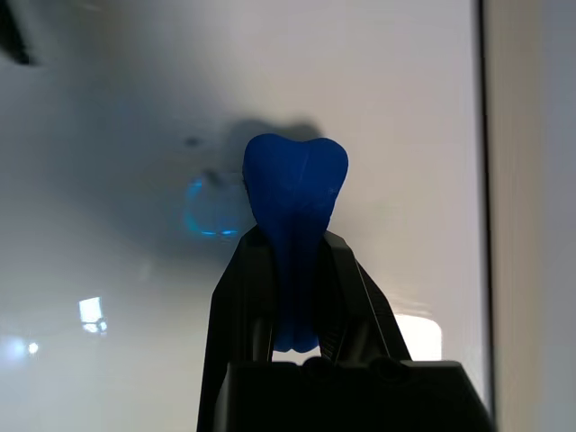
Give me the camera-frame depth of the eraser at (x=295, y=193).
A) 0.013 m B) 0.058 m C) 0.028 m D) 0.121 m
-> D
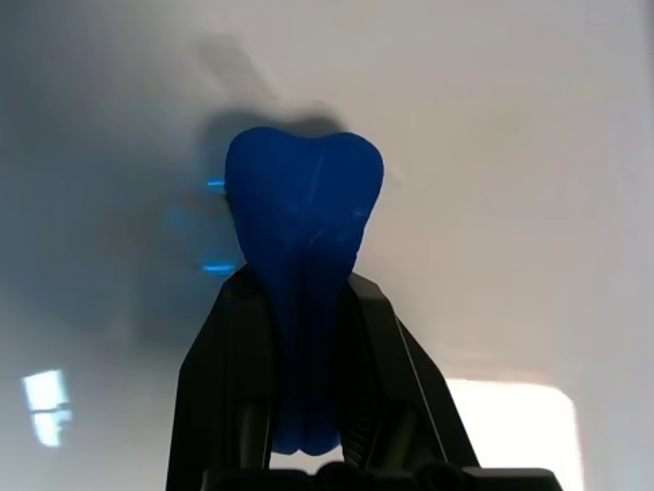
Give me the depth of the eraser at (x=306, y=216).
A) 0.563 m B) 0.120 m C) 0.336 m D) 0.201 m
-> B
